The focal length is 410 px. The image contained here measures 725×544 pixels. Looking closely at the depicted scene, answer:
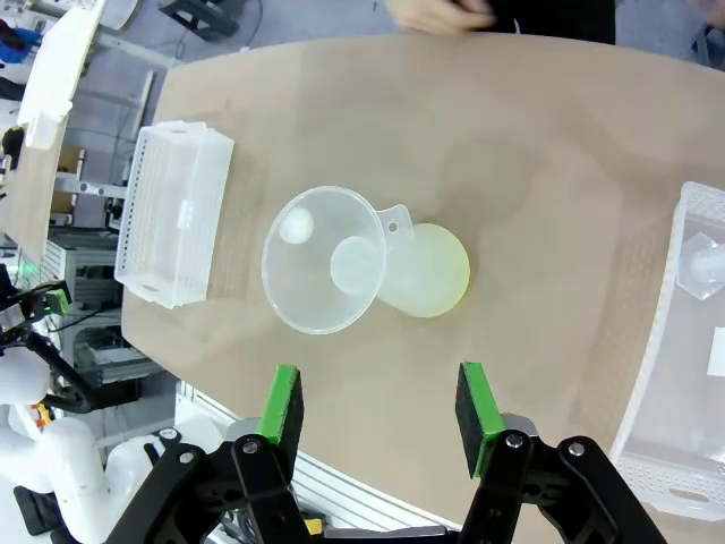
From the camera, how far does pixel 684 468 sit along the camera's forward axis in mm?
312

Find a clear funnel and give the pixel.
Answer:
[323, 258]

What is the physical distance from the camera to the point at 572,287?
39.0 centimetres

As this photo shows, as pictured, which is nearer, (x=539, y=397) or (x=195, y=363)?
(x=539, y=397)

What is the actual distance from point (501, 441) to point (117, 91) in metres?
3.436

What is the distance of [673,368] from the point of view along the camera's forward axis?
0.331 m

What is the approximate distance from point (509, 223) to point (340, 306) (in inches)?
9.04

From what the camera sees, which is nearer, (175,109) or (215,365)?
(215,365)

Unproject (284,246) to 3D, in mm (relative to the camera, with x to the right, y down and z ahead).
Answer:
(-59, -23, 303)

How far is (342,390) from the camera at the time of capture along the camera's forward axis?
0.520m

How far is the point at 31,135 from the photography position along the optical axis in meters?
1.088

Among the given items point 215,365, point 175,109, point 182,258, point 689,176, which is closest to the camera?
point 689,176

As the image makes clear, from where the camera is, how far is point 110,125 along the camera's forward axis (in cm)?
250.2

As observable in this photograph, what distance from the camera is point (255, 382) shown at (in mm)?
593

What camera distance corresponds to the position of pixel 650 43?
1013mm

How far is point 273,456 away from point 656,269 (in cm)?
40.9

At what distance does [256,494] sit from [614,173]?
0.434m

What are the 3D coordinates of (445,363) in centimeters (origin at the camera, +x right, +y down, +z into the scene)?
(9.3, 9.7, 45.6)
